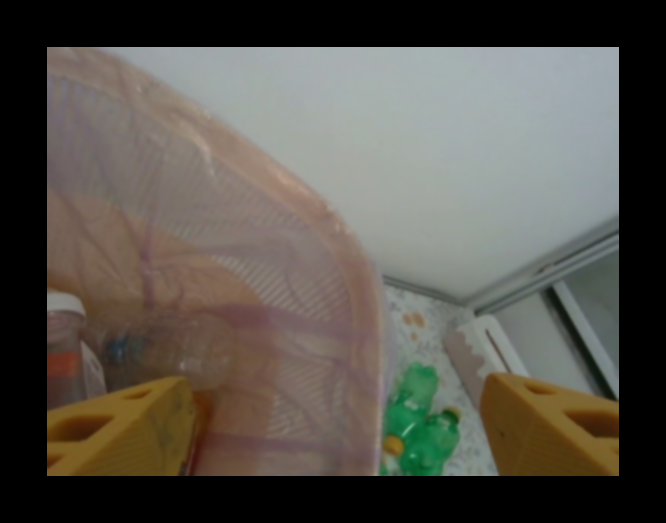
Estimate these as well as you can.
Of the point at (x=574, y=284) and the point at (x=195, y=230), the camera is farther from the point at (x=574, y=284).
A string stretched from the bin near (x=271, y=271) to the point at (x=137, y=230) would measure 0.09 meters.
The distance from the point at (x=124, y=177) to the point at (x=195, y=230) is 0.06 meters.
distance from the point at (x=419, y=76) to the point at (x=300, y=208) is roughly 0.33 meters
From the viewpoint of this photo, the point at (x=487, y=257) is 0.86 meters away.
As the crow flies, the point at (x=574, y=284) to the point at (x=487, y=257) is 0.25 meters.
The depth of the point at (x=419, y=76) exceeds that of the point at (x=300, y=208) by 0.22 meters.
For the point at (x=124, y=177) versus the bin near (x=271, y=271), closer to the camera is the point at (x=124, y=177).
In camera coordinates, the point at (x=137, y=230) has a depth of 0.24 meters.
